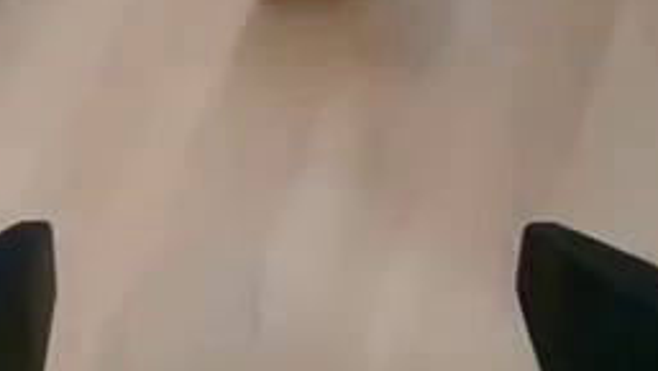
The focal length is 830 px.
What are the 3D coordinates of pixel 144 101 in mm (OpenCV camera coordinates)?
(-76, -35, 332)

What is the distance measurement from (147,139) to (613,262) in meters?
0.256

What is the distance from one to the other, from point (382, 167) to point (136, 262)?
0.334 ft

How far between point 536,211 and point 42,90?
0.202 m

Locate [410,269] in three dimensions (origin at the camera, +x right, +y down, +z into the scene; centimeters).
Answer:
(2.9, 3.1, 31.9)

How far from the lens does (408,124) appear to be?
334 millimetres

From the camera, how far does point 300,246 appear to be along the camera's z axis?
320 millimetres

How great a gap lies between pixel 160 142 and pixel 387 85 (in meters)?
0.094

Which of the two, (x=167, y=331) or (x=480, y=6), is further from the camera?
(x=480, y=6)

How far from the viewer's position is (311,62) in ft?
1.112

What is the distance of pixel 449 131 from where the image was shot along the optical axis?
334 millimetres

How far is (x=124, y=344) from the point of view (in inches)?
12.14

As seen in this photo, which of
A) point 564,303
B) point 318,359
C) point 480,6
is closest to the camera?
point 564,303

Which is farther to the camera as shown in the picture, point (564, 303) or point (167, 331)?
point (167, 331)

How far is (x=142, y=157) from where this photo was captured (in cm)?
32.6

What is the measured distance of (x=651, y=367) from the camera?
8.7cm

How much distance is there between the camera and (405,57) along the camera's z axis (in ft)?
1.118

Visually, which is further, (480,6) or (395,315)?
(480,6)

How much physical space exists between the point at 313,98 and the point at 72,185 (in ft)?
0.337

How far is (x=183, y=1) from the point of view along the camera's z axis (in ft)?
1.128

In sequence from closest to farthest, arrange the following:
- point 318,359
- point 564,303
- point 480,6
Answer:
point 564,303 < point 318,359 < point 480,6

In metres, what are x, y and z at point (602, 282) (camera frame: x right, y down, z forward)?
(0.029, 0.010, 0.094)

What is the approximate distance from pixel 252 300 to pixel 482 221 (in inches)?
3.61
